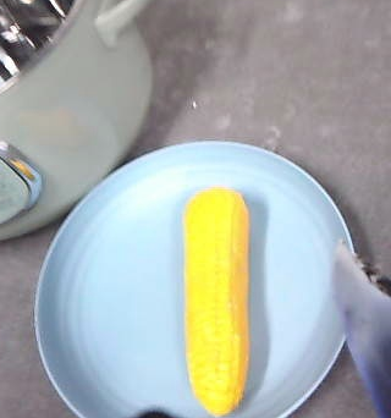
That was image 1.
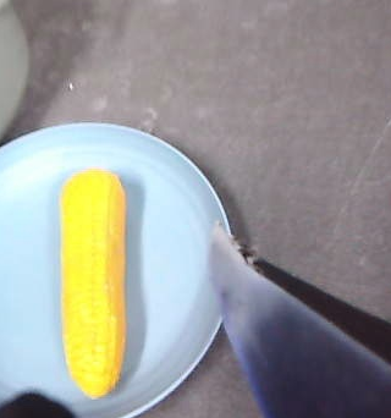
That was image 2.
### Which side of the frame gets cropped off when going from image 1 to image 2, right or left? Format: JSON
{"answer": "left"}

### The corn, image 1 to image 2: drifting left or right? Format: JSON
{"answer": "left"}

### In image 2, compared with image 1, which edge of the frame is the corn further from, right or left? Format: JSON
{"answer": "right"}

